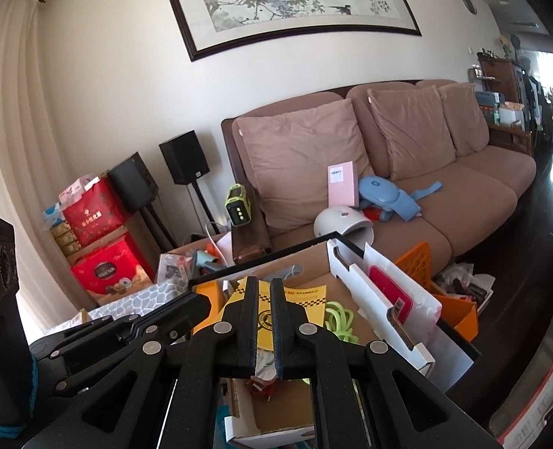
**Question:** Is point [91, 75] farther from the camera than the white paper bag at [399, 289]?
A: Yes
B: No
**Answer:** A

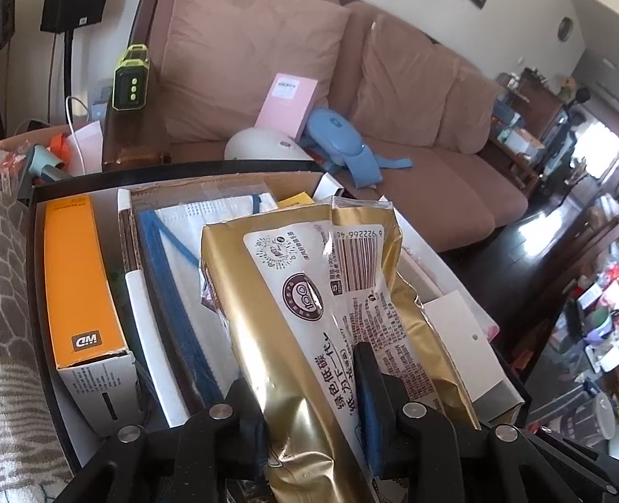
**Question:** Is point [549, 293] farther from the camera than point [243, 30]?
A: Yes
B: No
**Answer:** A

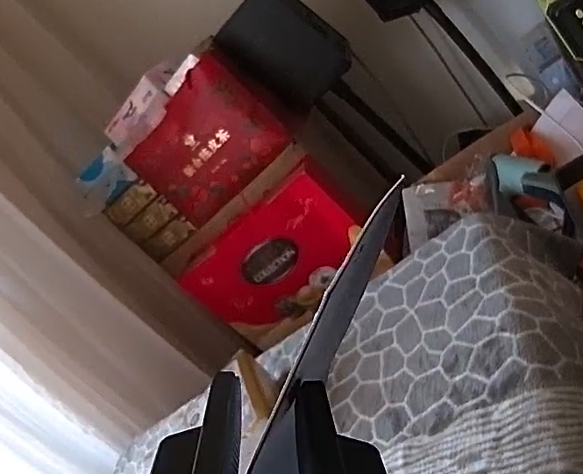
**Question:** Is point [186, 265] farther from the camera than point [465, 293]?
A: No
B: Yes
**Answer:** B

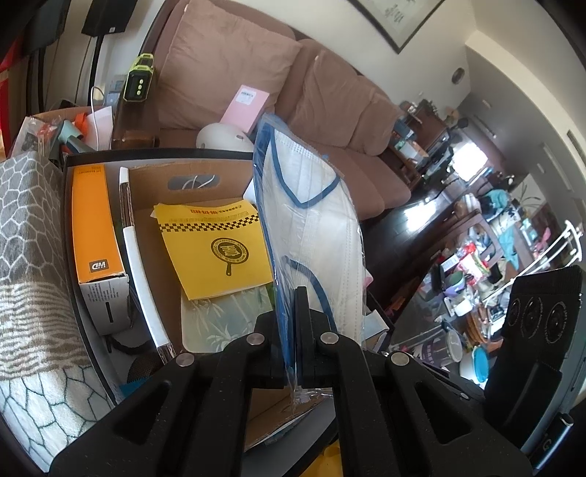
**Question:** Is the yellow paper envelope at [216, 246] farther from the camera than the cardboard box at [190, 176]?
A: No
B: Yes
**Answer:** A

